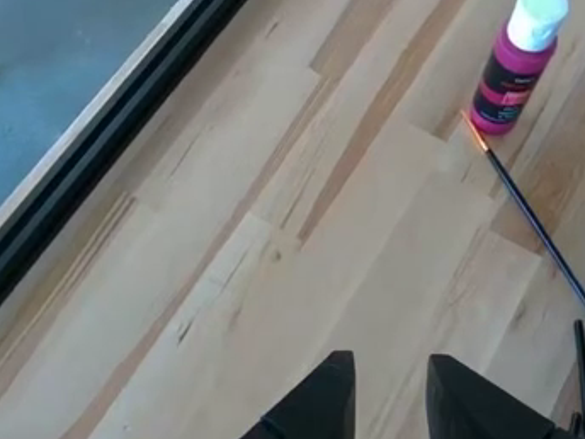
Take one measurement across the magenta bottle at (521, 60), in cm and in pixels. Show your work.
Actual size ≈ 3.1 cm
Endpoints: (493, 46), (541, 71)
Size in the image = √((541 − 493)² + (71 − 46)²) = 54 px
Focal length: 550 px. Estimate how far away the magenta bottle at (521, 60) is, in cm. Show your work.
Depth = focal length × actual size ÷ size in the image = 550 × 3.1 ÷ 54 = 31.6 cm
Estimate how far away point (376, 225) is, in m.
0.354
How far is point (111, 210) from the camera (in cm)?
35.4
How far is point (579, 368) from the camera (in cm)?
32.6
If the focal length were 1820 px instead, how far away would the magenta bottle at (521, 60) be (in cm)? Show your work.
Depth = focal length × actual size ÷ size in the image = 1820 × 3.1 ÷ 54 = 104.5 cm
